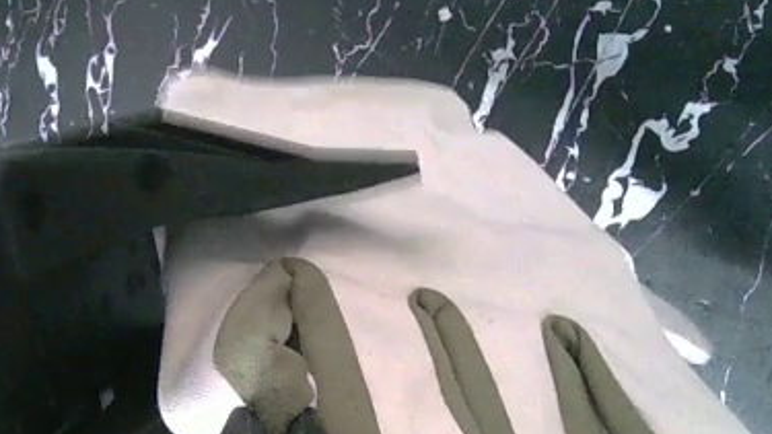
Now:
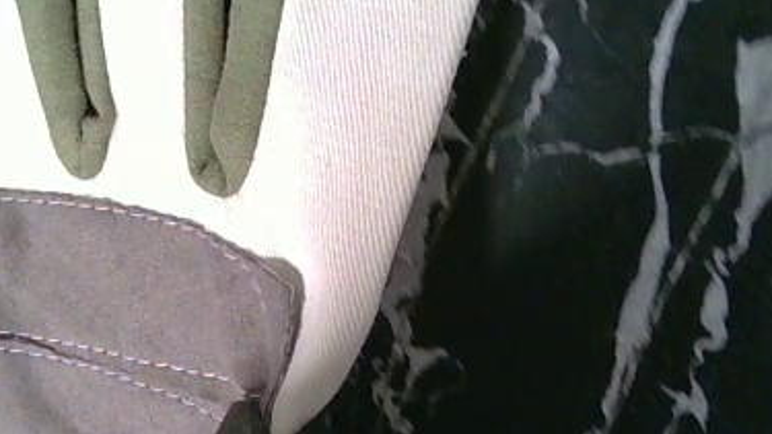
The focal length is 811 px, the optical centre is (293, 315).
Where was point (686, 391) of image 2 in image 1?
[572, 147]
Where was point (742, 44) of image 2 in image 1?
[600, 34]
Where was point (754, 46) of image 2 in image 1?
[603, 35]
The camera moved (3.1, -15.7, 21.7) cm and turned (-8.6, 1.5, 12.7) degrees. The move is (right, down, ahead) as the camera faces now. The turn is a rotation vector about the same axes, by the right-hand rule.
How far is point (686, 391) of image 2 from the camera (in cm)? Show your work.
In image 1: (572, 147)
Lens distortion: small
Corrected for the turn = (572, 147) rotated by (8.6, -1.5, -12.7) degrees = (503, -41)
Disparity in y = -41 - 391 = -432 px
Pixels from centre = -41 - 315 = -356 px
Depth = (focal length * move down - pixels from centre * move ahead) / disparity = (811 * (-15.7) - (-356) * 21.7) / (-432) = (-12732.7 - (-7725.2)) / (-432) = -5007.5 / (-432) = 11.6 cm
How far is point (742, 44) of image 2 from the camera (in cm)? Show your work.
In image 1: (600, 34)
Lens distortion: small
Corrected for the turn = (600, 34) rotated by (8.6, -1.5, -12.7) degrees = (510, -171)
Disparity in x = 510 - 742 = -232 px
Pixels from centre = 510 - 293 = 217 px
Depth = (focal length * move right - pixels from centre * move ahead) / disparity = (811 * 3.1 - 217 * 21.7) / (-232) = (2514.1 - 4708.9) / (-232) = -2194.8 / (-232) = 9.5 cm
